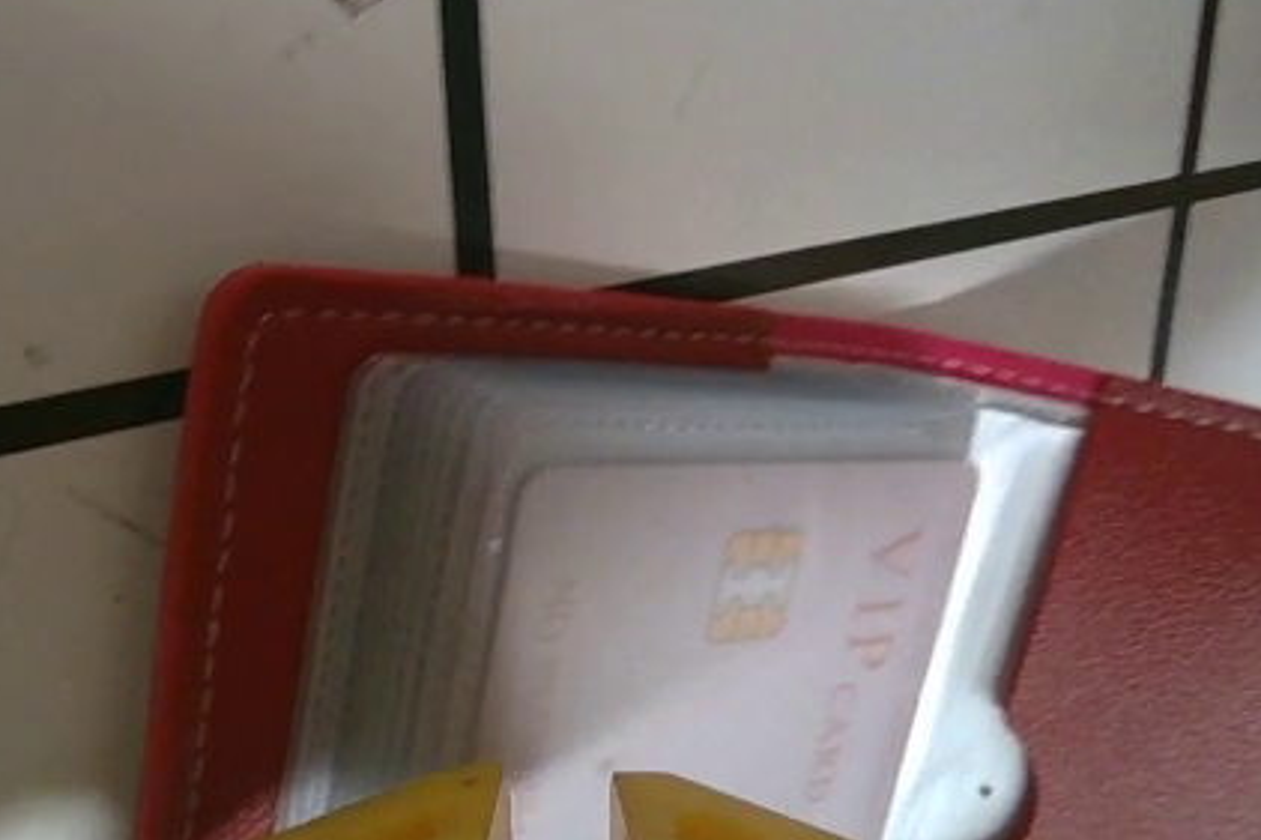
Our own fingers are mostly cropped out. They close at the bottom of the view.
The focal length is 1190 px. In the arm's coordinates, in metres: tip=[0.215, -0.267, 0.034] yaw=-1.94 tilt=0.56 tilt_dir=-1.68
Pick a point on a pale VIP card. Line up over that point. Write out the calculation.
Pale VIP card: pixel (718, 626)
Spot straight below the gripper: (514, 774)
Error right in the image ≈ 0.021 m
Error up in the image ≈ 0.008 m
Image right, in the arm's axes = (cos(yaw), sin(yaw)) = (cos(-1.94), sin(-1.94)) = (-0.361, -0.933)
Image up, in the arm's axes = (-sin(yaw), cos(yaw)) = (0.933, -0.361)
Move = error right * image right + error up * image up = 0.021 * (-0.361, -0.933) + 0.008 * (0.933, -0.361) = (0.000, -0.022) m
New position = tip + move = (0.215, -0.267) + (0.000, -0.022) = (0.215, -0.289) m
Length of the move = sqrt(0.000^2 + (-0.022)^2) = 0.022 m
Lined up to begin with (within 0.02 m)? 0.022 >= 0.02, so no
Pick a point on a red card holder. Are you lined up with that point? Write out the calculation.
Red card holder: pixel (1223, 584)
Spot straight below the gripper: (514, 774)
Error right in the image ≈ 0.081 m
Error up in the image ≈ 0.002 m
Image right, in the arm's axes = (cos(yaw), sin(yaw)) = (cos(-1.94), sin(-1.94)) = (-0.361, -0.933)
Image up, in the arm's axes = (-sin(yaw), cos(yaw)) = (0.933, -0.361)
Move = error right * image right + error up * image up = 0.081 * (-0.361, -0.933) + 0.002 * (0.933, -0.361) = (-0.027, -0.076) m
New position = tip + move = (0.215, -0.267) + (-0.027, -0.076) = (0.188, -0.343) m
Length of the move = sqrt((-0.027)^2 + (-0.076)^2) = 0.081 m
Lined up (within 0.02 m)? 0.081 >= 0.02, so no
